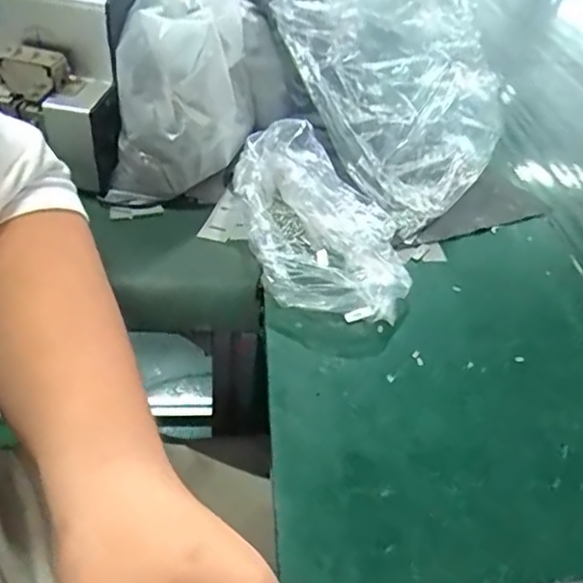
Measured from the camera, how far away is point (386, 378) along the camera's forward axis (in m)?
0.392

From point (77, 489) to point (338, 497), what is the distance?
151 millimetres

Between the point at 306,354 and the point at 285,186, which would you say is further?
the point at 285,186

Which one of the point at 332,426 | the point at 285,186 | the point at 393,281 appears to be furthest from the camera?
the point at 285,186

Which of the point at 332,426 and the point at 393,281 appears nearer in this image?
the point at 332,426

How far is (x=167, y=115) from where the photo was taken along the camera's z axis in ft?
1.493

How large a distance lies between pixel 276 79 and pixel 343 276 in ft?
0.897

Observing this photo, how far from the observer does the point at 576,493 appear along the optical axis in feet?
1.120

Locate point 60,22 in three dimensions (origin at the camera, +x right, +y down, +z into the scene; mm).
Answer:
(-190, -221, 465)

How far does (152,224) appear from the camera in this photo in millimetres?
480

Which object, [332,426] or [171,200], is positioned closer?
[332,426]

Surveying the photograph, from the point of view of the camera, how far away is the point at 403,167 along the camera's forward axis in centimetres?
58.1

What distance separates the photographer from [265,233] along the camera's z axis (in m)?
0.457

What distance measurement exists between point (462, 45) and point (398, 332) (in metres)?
0.351

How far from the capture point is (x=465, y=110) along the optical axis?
63.5 cm

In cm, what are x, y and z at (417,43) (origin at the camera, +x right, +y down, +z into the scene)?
(14.0, -27.4, 62.7)

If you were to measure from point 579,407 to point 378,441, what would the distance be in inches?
5.76

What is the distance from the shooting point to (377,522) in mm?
320

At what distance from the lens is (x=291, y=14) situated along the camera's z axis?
572 mm

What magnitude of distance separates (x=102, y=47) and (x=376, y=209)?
0.266 meters

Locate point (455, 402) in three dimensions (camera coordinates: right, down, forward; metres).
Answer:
(0.111, 0.075, 0.385)

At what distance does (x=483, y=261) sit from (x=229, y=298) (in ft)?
0.775

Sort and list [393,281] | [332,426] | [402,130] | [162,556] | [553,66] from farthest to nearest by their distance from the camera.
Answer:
[553,66] → [402,130] → [393,281] → [332,426] → [162,556]
